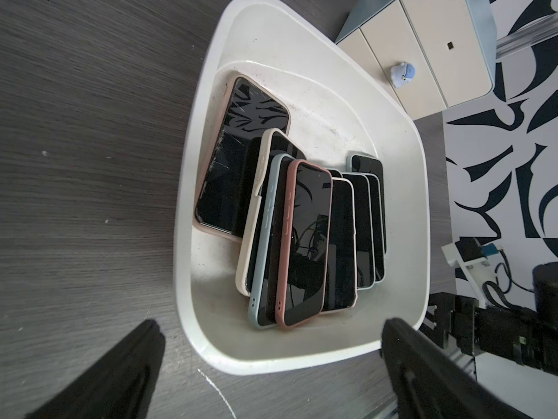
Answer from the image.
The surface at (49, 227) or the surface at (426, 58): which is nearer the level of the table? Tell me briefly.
Of the surface at (49, 227) and the surface at (426, 58), the surface at (49, 227) is lower.
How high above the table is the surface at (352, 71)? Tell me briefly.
Relative to the table, the height of the surface at (352, 71) is 3 inches.
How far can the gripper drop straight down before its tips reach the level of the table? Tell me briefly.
The tool tip's height over the table is 5 inches.
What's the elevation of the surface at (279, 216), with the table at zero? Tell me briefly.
Measured up from the table, the surface at (279, 216) is at 2 inches.
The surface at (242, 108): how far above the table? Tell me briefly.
The surface at (242, 108) is 1 inch above the table.
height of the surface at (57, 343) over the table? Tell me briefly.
The surface at (57, 343) is 0 inches above the table.
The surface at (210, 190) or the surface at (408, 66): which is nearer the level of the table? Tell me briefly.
The one that's lower is the surface at (210, 190).
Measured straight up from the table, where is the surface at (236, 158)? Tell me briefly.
Relative to the table, the height of the surface at (236, 158) is 1 inch.
